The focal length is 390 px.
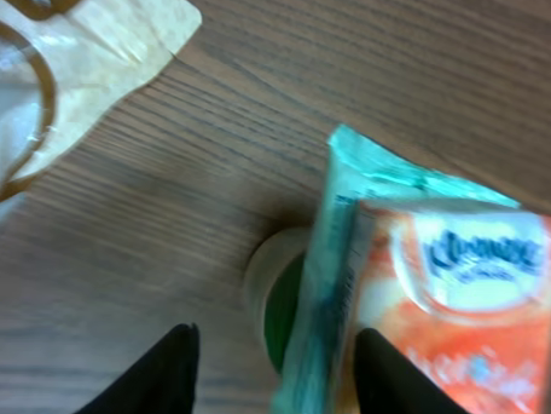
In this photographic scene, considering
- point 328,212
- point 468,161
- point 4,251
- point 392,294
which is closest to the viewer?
point 392,294

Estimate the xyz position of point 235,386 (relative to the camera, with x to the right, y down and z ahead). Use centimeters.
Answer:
(-2.3, 10.0, 21.9)

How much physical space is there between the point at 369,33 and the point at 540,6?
126mm

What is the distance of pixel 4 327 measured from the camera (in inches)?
7.56

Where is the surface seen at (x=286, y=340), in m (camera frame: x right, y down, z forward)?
(0.004, 0.046, 0.135)

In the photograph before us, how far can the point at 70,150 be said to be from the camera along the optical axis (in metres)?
0.194

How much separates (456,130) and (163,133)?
175mm

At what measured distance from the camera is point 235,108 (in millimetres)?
211

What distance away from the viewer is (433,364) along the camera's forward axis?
0.098m

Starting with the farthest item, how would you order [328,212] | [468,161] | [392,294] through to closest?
[468,161] → [328,212] → [392,294]

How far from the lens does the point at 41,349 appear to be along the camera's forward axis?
19.6 cm

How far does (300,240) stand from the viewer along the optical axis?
183 mm

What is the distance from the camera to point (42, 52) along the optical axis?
165 millimetres

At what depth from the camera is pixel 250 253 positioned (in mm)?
218

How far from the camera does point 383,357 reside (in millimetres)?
75

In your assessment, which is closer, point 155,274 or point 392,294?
point 392,294

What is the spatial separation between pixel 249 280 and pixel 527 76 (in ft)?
0.730

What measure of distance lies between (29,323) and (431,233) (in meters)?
0.195

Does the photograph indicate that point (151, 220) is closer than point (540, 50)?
Yes

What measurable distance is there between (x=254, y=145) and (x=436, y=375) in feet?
0.488

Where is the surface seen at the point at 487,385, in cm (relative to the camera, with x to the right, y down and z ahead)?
(5.4, 4.5, 9.9)

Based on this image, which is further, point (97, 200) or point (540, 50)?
point (540, 50)

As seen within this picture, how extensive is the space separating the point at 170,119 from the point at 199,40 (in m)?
0.044
